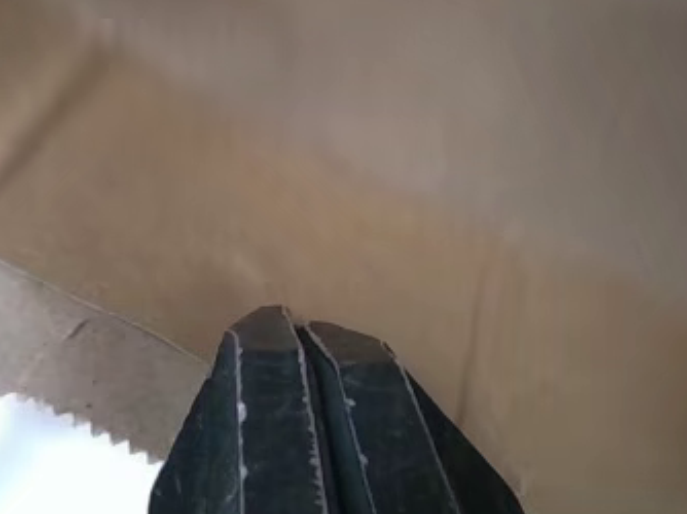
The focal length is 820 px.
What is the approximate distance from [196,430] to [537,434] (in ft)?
0.173

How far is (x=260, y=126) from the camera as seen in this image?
0.464ft

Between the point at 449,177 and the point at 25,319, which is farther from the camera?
the point at 449,177

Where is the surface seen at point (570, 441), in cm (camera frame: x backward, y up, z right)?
(-11.0, -2.4, 2.9)

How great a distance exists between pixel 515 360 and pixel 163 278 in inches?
1.99

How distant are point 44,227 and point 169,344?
26 mm

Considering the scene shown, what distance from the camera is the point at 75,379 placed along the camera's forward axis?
104 millimetres

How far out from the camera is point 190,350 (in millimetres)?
104

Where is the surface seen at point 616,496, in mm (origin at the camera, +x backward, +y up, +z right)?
(-106, -30, 33)

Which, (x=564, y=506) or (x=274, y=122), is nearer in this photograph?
(x=564, y=506)

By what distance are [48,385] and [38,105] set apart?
49mm

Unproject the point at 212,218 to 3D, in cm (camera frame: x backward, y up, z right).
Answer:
(-12.2, 0.6, -2.0)

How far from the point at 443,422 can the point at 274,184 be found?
6.6 cm

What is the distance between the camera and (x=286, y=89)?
151mm

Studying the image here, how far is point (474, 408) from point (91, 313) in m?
0.052

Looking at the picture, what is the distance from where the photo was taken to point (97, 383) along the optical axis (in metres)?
0.103

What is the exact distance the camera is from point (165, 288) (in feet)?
0.359

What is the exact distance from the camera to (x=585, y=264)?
0.135 m

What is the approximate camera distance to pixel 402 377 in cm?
7.9

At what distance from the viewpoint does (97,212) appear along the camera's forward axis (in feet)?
0.379
